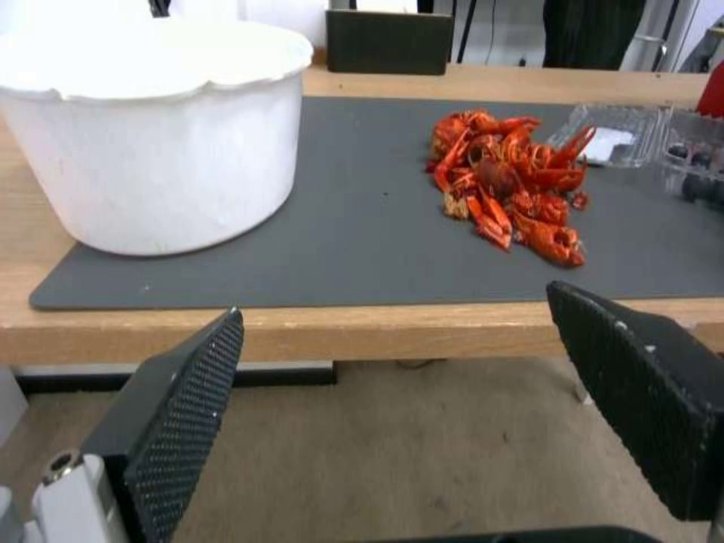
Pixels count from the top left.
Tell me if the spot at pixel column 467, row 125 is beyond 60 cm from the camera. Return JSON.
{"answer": false}

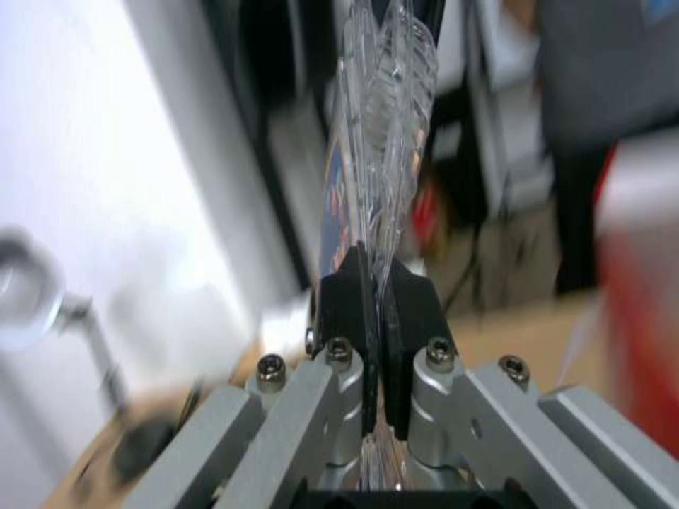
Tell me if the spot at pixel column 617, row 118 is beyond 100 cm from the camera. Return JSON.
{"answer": false}

